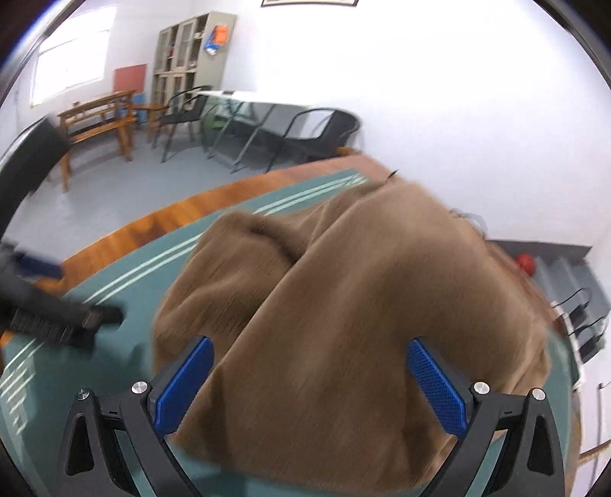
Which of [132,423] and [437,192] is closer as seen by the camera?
[132,423]

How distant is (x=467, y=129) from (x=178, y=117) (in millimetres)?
2738

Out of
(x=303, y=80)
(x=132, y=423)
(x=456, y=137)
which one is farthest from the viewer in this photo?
(x=303, y=80)

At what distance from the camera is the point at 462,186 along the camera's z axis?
157.6 cm

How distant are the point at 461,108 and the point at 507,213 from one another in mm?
937

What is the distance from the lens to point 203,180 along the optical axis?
181.8cm

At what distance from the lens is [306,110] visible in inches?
78.93

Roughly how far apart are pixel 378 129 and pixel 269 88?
4.659 ft

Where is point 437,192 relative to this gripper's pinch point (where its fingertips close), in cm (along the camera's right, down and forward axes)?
(111.5, -69.1, 161.8)

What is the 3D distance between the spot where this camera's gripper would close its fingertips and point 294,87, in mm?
2680

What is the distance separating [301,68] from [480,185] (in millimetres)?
2059

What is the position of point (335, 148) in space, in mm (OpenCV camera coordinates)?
(258, -1115, 2010)

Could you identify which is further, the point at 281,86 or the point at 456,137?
the point at 281,86

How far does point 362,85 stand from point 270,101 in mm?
857

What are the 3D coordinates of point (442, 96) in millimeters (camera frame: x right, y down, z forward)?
(1061, -1353, 1271)

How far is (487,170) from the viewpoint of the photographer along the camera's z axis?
136.1 cm

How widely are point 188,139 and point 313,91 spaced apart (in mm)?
1606

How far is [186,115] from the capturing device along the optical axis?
192.2 cm

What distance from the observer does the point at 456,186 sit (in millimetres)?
1608

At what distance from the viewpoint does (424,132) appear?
154.5 cm

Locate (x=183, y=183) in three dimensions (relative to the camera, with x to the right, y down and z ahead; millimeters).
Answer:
(-1056, -718, 1727)

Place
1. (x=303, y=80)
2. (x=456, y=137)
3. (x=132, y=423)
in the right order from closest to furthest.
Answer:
(x=132, y=423) → (x=456, y=137) → (x=303, y=80)

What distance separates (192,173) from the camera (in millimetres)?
1858

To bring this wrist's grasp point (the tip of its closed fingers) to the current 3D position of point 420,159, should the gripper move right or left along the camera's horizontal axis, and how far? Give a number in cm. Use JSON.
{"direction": "right", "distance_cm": 95.6}

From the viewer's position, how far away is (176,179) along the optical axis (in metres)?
1.746

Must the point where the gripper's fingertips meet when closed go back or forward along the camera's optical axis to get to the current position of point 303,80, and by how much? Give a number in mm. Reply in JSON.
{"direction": "forward", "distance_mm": 1747}
